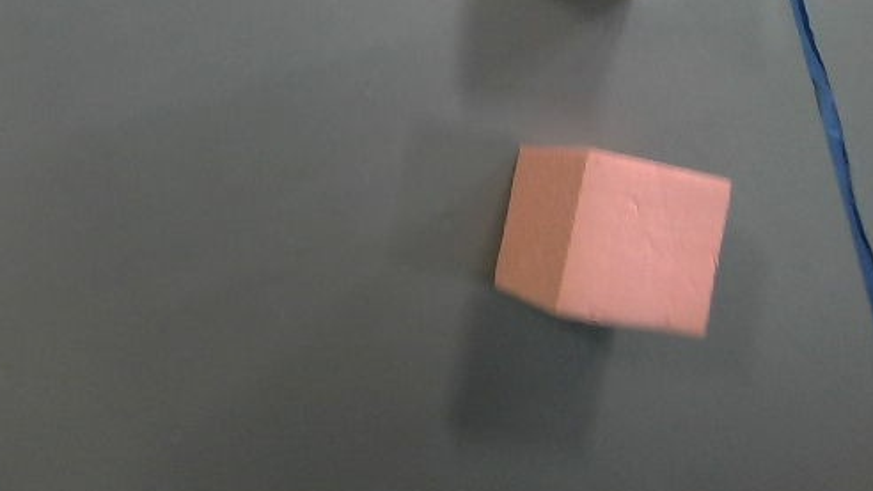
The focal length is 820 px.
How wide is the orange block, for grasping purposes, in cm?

8.6 cm

